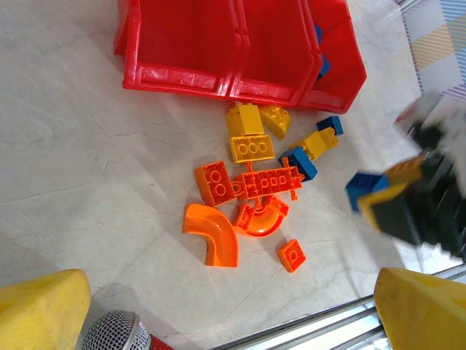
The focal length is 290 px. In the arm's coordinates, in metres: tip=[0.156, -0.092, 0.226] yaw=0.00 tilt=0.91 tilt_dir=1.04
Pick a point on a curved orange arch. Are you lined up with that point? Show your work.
Curved orange arch: at (206, 222)
Going straight down, the gripper lands at: (105, 270)
Gap right in the picture ~ 0.097 m
Gap up in the picture ~ 0.049 m
Picture right, in the arm's axes = (cos(yaw), sin(yaw)) = (cos(0.00), sin(0.00)) = (1.000, 0.000)
Picture up, in the arm's axes = (-sin(yaw), cos(yaw)) = (0.000, 1.000)
Move = gap right * picture right + gap up * picture up = 0.097 * (1.000, 0.000) + 0.049 * (0.000, 1.000) = (0.097, 0.049) m
Target = tip + move = (0.156, -0.092) + (0.097, 0.049) = (0.253, -0.043) m
Length of the move = sqrt(0.097**2 + 0.049**2) = 0.109 m
Lined up (within 0.02 m)? 0.109 >= 0.02, so no
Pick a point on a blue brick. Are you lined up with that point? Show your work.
Blue brick: at (365, 184)
Going straight down, the gripper lands at: (105, 270)
Gap right in the picture ~ 0.237 m
Gap up in the picture ~ 0.088 m
Picture right, in the arm's axes = (cos(yaw), sin(yaw)) = (cos(0.00), sin(0.00)) = (1.000, 0.000)
Picture up, in the arm's axes = (-sin(yaw), cos(yaw)) = (0.000, 1.000)
Move = gap right * picture right + gap up * picture up = 0.237 * (1.000, 0.000) + 0.088 * (0.000, 1.000) = (0.237, 0.088) m
Target = tip + move = (0.156, -0.092) + (0.237, 0.088) = (0.393, -0.004) m
Length of the move = sqrt(0.237**2 + 0.088**2) = 0.253 m
Lined up (within 0.02 m)? 0.253 >= 0.02, so no
